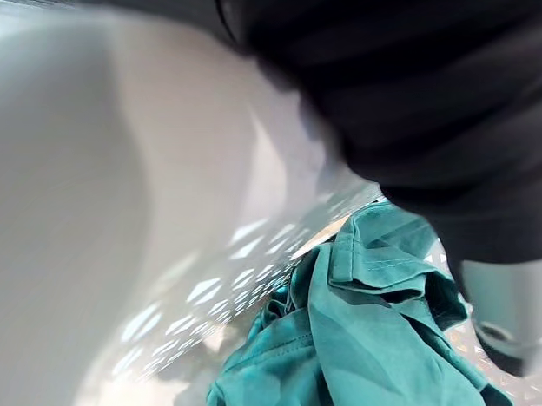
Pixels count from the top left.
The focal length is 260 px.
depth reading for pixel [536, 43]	0.046 meters
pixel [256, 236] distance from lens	0.071 meters
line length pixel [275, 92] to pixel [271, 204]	0.028 meters
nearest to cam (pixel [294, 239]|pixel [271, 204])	pixel [271, 204]
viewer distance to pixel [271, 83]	0.063 meters
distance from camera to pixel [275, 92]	0.063 meters
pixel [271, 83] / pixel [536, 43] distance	0.050 meters
